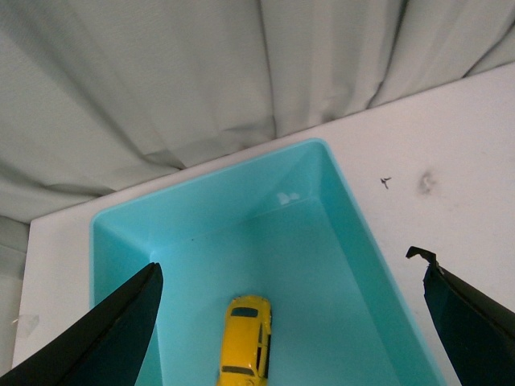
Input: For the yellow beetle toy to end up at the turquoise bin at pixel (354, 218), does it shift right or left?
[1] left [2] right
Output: [2] right
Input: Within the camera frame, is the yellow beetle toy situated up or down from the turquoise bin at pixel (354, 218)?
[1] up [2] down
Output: [2] down
